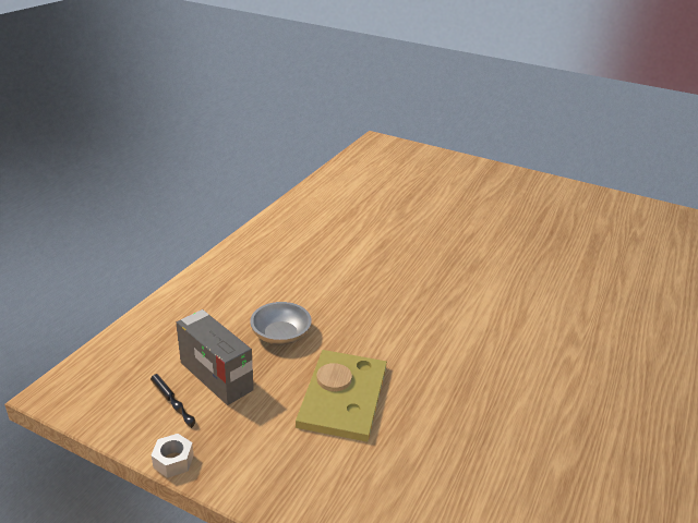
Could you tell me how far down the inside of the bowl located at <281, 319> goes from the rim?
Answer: Approx. 21 mm.
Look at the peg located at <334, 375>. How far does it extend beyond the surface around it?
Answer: Approx. 7 mm.
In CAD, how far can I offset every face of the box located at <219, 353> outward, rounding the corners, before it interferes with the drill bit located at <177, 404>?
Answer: Approx. 36 mm.
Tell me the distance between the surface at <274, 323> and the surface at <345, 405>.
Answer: Approx. 191 mm.
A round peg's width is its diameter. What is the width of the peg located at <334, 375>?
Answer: Approx. 44 mm.
